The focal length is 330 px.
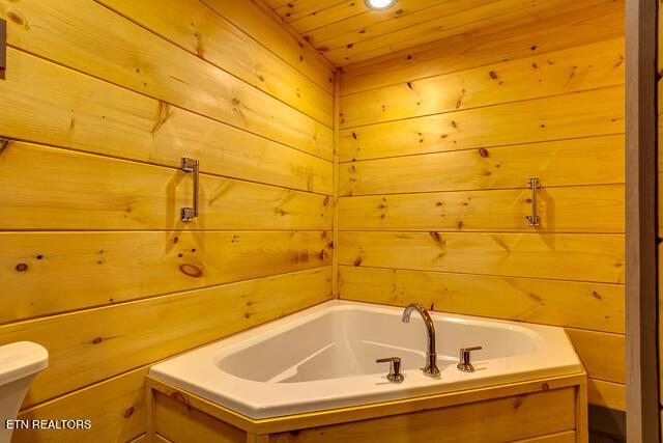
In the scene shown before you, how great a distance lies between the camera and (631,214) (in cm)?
45

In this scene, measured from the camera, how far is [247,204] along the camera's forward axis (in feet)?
5.21

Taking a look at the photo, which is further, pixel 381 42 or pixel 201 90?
pixel 381 42

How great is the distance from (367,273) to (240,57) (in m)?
1.45

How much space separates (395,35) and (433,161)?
76 cm

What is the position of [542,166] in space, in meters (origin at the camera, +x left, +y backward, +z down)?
(-1.09, -1.70, -0.28)

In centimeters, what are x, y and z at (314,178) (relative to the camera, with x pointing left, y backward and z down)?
(11, -211, -27)

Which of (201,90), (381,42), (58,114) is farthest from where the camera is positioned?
(381,42)

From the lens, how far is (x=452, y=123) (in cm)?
193

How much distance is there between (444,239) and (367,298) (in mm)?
641

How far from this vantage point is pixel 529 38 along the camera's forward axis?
177cm

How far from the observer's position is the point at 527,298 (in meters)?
1.75

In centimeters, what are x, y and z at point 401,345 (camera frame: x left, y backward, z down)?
(-40, -188, 71)

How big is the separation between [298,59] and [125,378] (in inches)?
71.1

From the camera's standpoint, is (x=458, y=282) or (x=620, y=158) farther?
(x=458, y=282)

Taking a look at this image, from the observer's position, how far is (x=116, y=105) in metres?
1.07

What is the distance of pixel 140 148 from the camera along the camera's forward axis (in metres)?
1.14

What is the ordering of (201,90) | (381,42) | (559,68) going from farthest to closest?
(381,42)
(559,68)
(201,90)

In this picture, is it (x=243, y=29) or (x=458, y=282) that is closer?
(x=243, y=29)

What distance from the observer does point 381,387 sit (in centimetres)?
100

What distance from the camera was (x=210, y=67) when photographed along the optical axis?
1408 millimetres

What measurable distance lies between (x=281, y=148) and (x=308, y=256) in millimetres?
670

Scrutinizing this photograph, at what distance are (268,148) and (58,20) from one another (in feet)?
3.05
